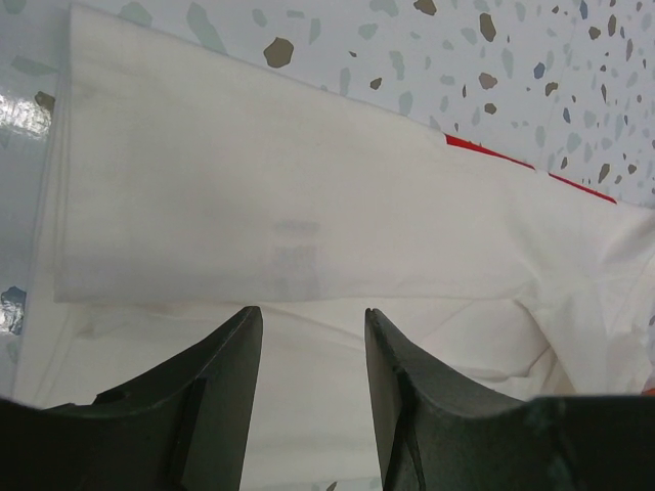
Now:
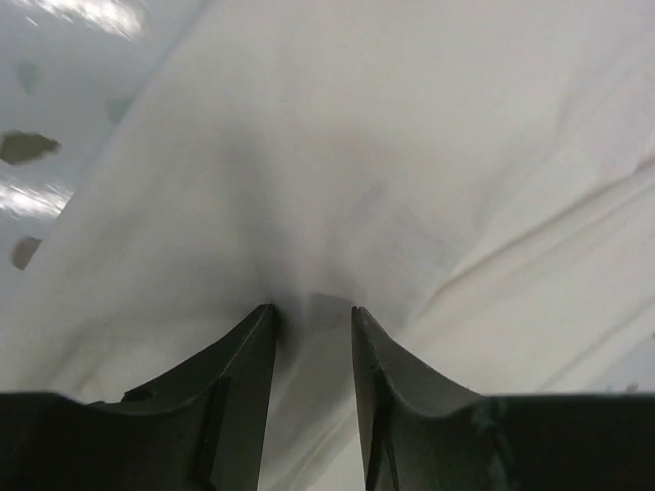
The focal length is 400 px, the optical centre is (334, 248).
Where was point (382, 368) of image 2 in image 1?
on the gripper
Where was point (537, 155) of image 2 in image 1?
hidden
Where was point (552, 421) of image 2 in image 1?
on the gripper
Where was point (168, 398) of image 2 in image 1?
on the gripper
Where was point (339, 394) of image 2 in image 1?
out of view
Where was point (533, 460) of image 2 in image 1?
on the gripper
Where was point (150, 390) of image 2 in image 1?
on the gripper
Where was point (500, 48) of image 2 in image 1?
hidden
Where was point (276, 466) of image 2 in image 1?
out of view
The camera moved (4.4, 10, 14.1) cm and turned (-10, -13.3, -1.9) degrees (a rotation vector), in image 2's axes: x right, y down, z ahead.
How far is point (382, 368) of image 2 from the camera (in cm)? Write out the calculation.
Same point in image 1: it moves with the camera, so can't triangulate
Depth by eye ≈ 8.7 cm
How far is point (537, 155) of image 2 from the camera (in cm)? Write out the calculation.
Same point in image 1: hidden, so can't triangulate
Depth by eye ≈ 16.5 cm
